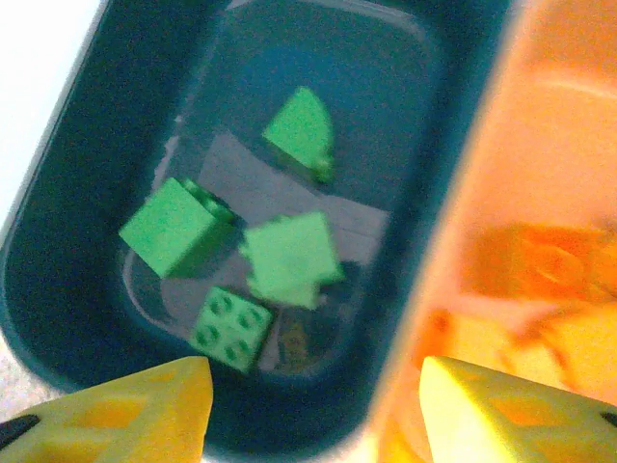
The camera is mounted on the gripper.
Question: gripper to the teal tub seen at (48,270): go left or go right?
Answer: Left.

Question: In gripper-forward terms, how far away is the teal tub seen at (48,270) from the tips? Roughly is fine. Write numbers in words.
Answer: Eight centimetres.

